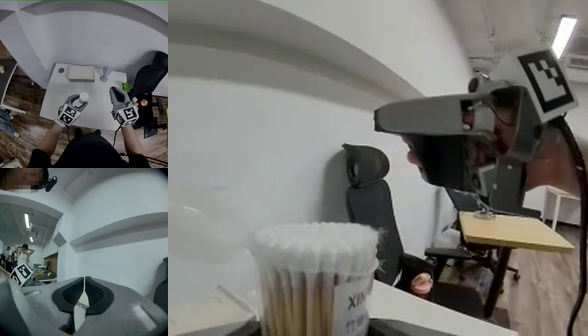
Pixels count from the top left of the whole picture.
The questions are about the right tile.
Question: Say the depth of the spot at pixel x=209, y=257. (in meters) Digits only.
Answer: 0.373

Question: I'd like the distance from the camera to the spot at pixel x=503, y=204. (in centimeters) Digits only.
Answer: 19.4

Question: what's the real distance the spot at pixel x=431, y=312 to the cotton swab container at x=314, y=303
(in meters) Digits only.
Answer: 0.487

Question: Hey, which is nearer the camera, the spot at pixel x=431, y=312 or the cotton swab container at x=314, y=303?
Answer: cotton swab container at x=314, y=303

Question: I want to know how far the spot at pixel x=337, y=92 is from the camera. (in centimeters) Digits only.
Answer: 85.1

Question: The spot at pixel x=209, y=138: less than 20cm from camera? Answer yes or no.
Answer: no

